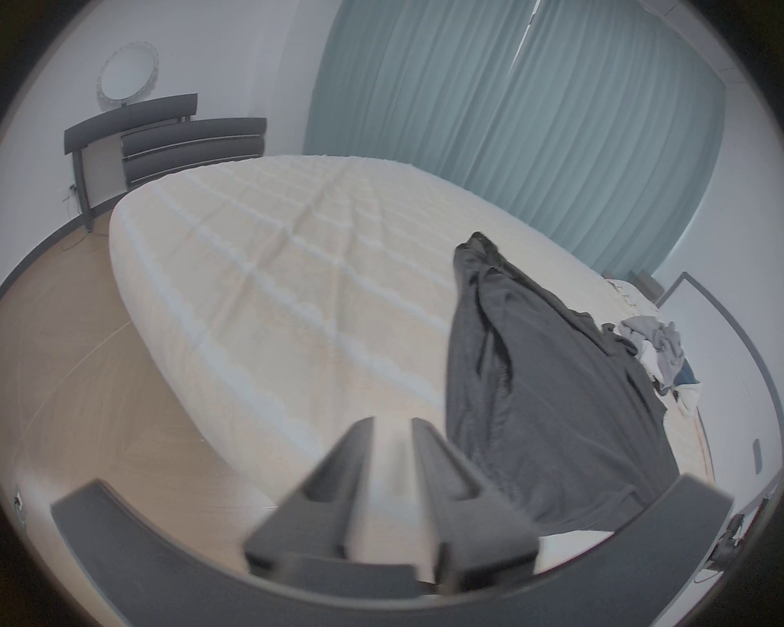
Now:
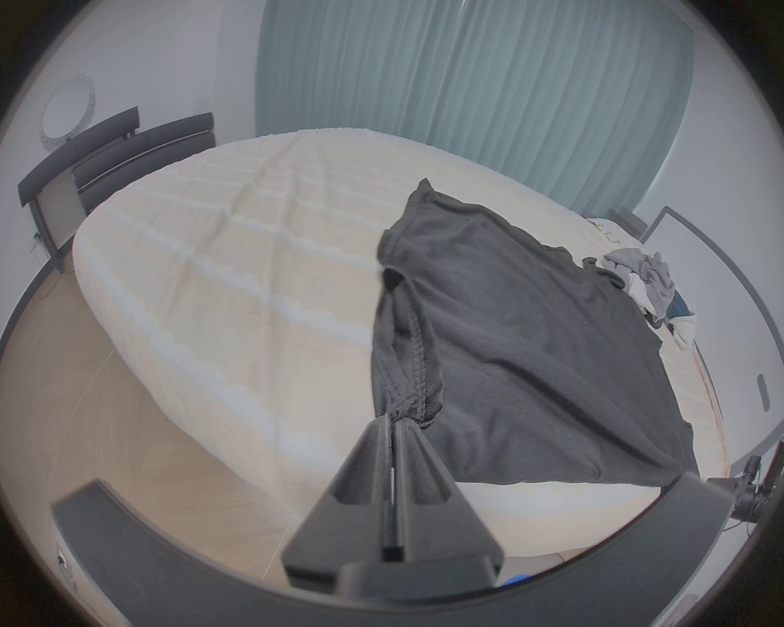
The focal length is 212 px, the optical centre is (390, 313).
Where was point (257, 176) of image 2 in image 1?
[315, 198]
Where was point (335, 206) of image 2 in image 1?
[391, 247]
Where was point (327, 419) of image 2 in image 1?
[388, 463]
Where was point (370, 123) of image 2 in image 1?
[414, 159]
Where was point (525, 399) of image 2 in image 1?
[548, 459]
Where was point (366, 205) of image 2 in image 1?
[419, 251]
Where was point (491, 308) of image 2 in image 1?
[527, 372]
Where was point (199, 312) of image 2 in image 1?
[259, 334]
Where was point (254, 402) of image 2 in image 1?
[317, 439]
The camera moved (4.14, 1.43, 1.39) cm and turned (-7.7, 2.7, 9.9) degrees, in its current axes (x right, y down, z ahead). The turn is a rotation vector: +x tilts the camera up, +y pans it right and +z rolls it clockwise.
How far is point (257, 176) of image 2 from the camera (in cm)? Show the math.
Match in image 1: (315, 198)
Lens distortion: too large to triangulate
Estimated depth ≈ 28.2 cm
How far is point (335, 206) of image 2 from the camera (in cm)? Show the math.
Match in image 1: (391, 247)
Lens distortion: too large to triangulate
Estimated depth ≈ 25.3 cm
